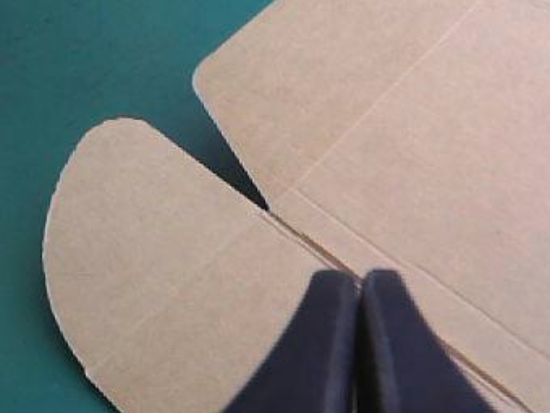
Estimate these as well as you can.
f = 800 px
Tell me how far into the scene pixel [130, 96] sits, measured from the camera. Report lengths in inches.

18.5 inches

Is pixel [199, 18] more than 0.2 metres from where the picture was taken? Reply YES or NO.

YES

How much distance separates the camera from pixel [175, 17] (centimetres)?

53.8 centimetres

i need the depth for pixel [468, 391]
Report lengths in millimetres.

87 millimetres

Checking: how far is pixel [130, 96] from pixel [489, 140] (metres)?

0.216 metres

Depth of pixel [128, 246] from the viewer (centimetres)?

35.9 centimetres

